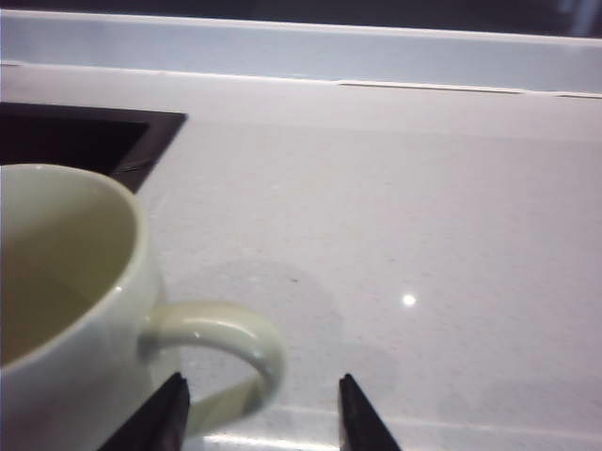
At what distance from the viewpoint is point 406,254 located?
25.2cm

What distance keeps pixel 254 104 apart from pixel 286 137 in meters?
0.075

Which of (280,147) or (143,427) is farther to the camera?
(280,147)

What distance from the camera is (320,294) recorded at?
22.5 centimetres

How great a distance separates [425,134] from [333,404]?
10.57 inches

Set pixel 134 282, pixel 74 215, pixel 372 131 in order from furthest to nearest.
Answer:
pixel 372 131, pixel 74 215, pixel 134 282

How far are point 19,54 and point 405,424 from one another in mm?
562

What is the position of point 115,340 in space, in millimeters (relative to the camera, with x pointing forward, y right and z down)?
(104, -46, 28)

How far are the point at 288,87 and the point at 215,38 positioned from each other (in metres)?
0.090

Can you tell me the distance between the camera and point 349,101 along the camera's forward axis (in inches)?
17.07

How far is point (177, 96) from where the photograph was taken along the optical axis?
0.428 metres

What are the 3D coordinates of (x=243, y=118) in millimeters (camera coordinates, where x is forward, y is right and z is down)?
(392, -58, -96)

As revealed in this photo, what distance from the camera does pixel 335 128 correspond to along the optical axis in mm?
383

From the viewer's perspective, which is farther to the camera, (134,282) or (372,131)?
(372,131)

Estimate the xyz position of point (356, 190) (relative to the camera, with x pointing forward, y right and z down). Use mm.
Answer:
(305, 35, -24)

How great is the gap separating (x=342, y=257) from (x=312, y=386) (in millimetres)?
83

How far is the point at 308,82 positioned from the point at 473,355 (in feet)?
1.156

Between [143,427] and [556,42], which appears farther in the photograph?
[556,42]

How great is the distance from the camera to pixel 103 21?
44.6 centimetres

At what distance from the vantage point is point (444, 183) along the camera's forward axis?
0.315m

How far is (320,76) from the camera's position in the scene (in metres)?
0.464

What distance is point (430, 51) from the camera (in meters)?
0.441

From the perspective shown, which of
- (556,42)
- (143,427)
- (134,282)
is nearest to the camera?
(143,427)
